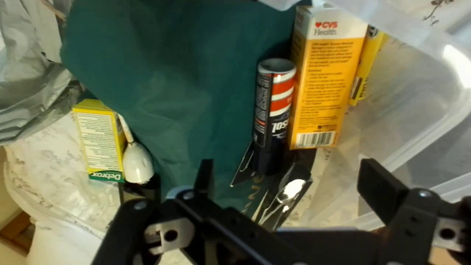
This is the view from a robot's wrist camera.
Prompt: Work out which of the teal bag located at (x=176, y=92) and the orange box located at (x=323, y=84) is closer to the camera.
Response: The teal bag.

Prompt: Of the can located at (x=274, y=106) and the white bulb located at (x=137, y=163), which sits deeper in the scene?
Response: The white bulb.

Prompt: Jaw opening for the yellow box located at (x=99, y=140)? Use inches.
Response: 2.0 in.

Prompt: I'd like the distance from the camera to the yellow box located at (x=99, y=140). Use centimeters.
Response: 31.6 cm.

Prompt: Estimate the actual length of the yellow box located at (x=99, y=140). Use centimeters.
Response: 10.6 cm.

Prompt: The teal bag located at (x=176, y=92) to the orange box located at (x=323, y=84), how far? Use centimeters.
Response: 13.2 cm.

